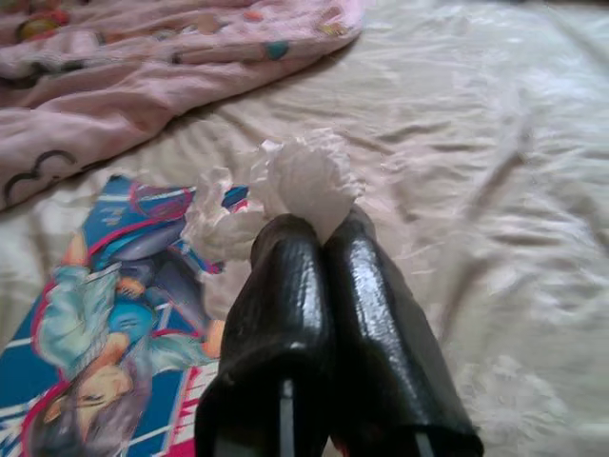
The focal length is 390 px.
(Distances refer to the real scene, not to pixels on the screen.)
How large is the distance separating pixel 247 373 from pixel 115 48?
1.578 feet

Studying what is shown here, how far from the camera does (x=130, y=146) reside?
1.192 ft

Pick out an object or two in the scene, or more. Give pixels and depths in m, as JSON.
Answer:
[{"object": "crumpled white tissue", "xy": [285, 185], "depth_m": 0.087}]

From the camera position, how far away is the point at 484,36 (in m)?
0.623

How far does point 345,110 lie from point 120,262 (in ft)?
0.964

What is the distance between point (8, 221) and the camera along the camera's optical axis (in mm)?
292

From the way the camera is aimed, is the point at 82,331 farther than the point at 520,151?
No

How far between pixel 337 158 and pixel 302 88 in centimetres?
42.1

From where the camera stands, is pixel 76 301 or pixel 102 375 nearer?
pixel 102 375

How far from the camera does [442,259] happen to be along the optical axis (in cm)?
27.1

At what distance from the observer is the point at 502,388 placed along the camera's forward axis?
0.204 m

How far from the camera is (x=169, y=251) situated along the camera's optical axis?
257 millimetres

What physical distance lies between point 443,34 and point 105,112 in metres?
0.539

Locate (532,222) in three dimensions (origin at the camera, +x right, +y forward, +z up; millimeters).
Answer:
(179, 299, 3)

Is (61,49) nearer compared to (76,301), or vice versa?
(76,301)

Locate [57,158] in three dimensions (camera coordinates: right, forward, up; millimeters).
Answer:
(-206, 319, 57)

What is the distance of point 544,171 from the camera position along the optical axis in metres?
0.349

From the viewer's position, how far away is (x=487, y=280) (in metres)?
0.257
